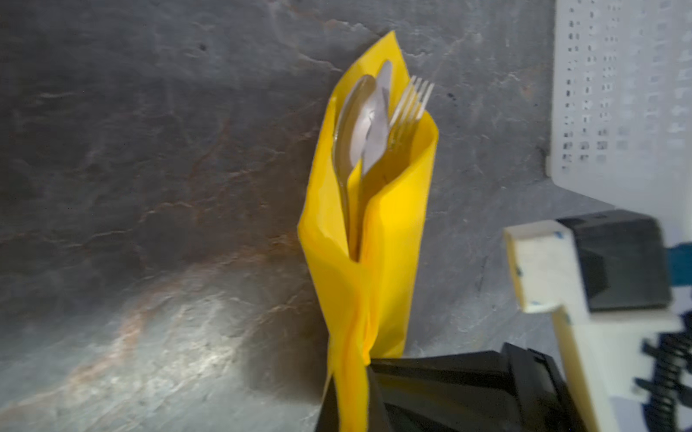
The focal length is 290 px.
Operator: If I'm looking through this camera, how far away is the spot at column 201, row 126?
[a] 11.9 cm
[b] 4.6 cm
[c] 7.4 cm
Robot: [a]
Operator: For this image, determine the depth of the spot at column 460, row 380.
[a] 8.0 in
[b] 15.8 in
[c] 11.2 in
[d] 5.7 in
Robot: [d]
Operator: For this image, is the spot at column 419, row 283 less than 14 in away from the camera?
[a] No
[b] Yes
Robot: [b]
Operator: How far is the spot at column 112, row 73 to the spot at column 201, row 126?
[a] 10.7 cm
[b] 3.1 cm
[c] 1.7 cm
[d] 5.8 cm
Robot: [b]
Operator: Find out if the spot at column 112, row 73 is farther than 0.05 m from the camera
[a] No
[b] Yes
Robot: [b]
